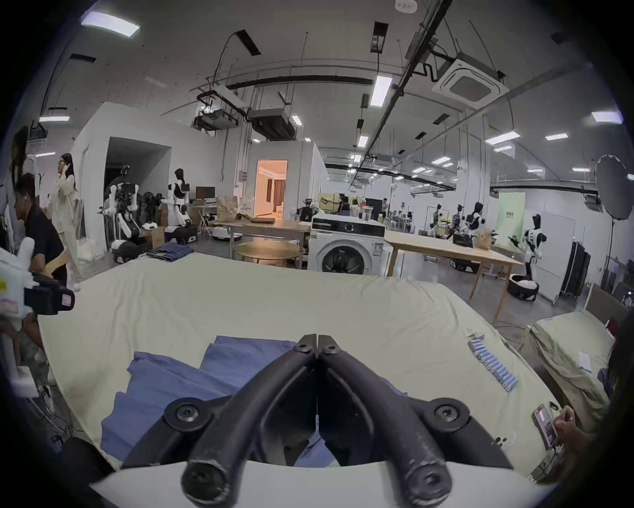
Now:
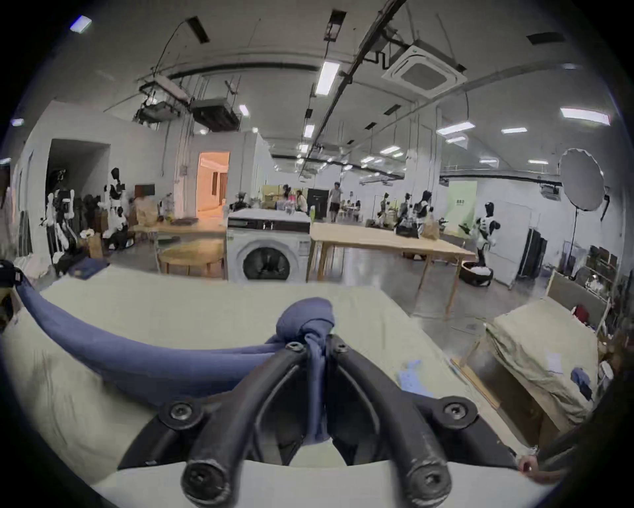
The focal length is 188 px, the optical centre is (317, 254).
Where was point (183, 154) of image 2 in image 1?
[242, 160]
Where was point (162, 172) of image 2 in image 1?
[221, 176]
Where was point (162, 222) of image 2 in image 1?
[241, 219]
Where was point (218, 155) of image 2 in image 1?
[275, 163]
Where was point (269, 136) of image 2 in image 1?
[322, 146]
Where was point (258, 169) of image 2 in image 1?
[314, 177]
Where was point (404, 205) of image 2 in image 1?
[457, 217]
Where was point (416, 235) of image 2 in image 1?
[471, 245]
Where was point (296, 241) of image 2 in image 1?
[371, 242]
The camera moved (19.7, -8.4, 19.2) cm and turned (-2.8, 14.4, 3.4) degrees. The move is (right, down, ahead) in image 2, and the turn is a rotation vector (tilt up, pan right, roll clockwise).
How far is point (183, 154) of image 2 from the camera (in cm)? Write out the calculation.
In image 1: (242, 160)
Lens distortion: too large to triangulate
Depth by eye ≈ 438.2 cm
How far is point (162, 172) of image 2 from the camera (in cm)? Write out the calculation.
In image 1: (221, 176)
Lens distortion: too large to triangulate
Depth by eye ≈ 410.3 cm
